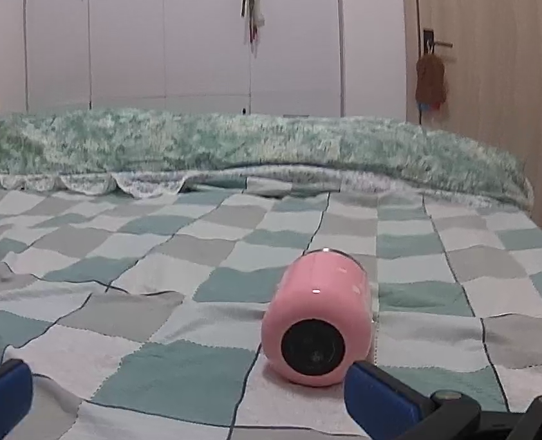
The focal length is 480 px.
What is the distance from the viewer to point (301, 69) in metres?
2.140

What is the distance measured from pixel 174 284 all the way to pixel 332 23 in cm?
187.4

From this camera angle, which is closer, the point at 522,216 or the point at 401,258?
the point at 401,258

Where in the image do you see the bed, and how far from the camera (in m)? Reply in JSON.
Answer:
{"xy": [163, 366], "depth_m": 0.350}

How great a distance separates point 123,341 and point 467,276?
0.392 m

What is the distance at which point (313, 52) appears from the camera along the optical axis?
83.18 inches

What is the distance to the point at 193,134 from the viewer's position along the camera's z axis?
3.798 ft

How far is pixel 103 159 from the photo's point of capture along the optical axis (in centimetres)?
114.8

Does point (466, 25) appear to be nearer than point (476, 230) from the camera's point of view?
No

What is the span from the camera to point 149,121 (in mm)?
1267

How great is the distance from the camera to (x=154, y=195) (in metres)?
0.994

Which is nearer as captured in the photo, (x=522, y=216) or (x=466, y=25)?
(x=522, y=216)

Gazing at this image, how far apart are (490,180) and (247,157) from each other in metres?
0.563

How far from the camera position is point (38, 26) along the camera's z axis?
7.466 feet

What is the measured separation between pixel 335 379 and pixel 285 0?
2.084 m

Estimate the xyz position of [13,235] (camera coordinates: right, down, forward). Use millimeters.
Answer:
(-403, 21, 676)

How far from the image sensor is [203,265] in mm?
582

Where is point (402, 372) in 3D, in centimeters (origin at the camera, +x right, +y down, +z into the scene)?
(10.5, 11.5, 34.9)
